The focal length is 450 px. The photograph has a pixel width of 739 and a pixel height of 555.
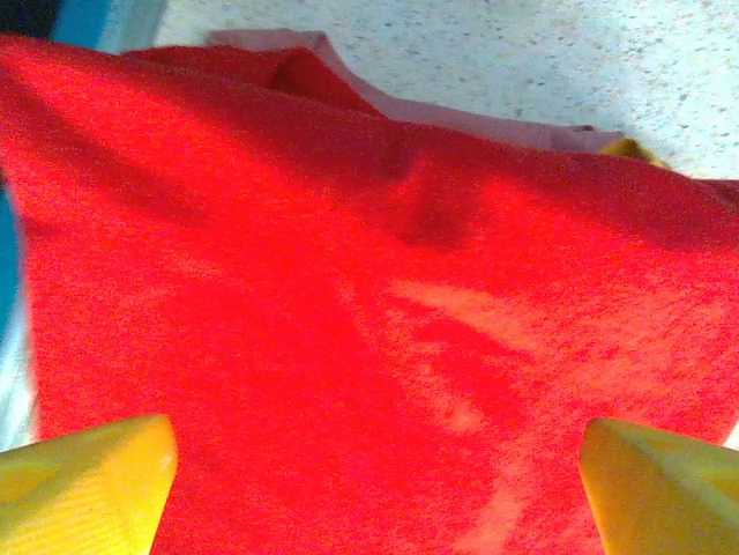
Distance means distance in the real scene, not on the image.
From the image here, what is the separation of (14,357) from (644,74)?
417 mm

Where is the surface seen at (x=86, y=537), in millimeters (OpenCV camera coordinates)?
(-43, 39, 68)

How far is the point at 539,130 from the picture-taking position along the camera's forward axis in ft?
0.845

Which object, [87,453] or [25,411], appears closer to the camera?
[87,453]

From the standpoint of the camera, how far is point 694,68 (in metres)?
0.257

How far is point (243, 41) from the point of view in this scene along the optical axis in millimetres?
264

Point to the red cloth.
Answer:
[345,301]

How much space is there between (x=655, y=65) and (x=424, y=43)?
134 mm

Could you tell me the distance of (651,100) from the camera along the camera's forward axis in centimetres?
25.8

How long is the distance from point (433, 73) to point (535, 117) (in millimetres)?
65

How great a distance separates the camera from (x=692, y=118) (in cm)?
25.8

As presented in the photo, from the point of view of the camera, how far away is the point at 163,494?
0.090m

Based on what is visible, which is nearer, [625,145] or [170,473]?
[170,473]

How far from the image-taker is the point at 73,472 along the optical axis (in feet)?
0.222

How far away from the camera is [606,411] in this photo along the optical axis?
0.167 meters

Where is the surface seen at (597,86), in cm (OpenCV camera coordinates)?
(13.3, -11.1, 25.9)

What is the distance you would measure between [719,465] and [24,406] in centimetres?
34.6
